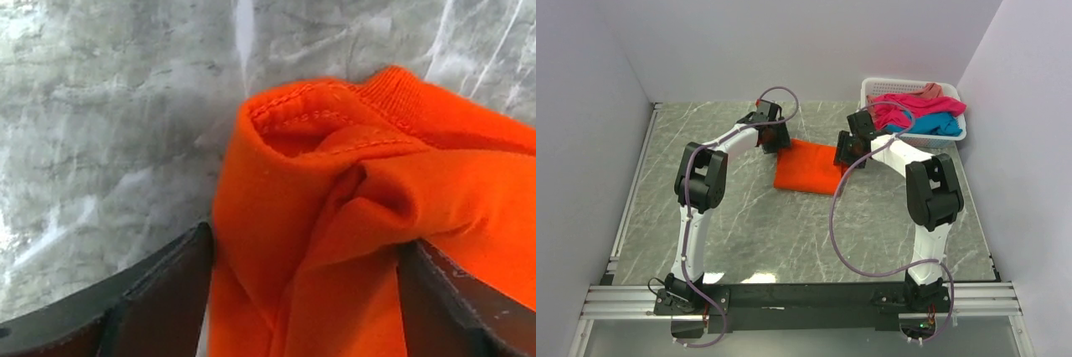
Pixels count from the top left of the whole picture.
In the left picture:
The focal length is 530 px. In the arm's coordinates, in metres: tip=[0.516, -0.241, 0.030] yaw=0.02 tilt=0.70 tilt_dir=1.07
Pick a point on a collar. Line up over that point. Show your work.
Collar: pixel (395, 94)
Spot straight below the gripper: (302, 240)
Gap right in the image ~ 0.031 m
Gap up in the image ~ 0.038 m
Image right, in the arm's axes = (cos(yaw), sin(yaw)) = (cos(0.02), sin(0.02)) = (1.000, 0.020)
Image up, in the arm's axes = (-sin(yaw), cos(yaw)) = (-0.020, 1.000)
Move = gap right * image right + gap up * image up = 0.031 * (1.000, 0.020) + 0.038 * (-0.020, 1.000) = (0.030, 0.039) m
Target = tip + move = (0.516, -0.241) + (0.030, 0.039) = (0.546, -0.202) m
Distance to move = sqrt(0.030**2 + 0.039**2) = 0.049 m
Lined up already (within 0.02 m)? 0.049 >= 0.02, so no
